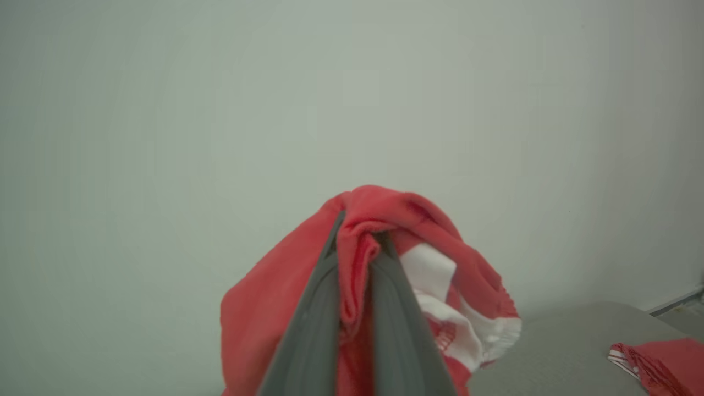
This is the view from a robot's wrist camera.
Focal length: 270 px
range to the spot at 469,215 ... 604 millimeters
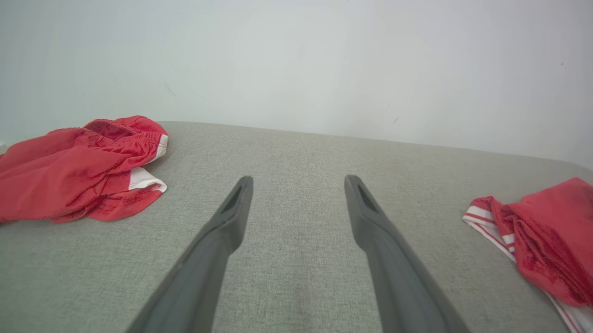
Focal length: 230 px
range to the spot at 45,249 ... 188 millimeters
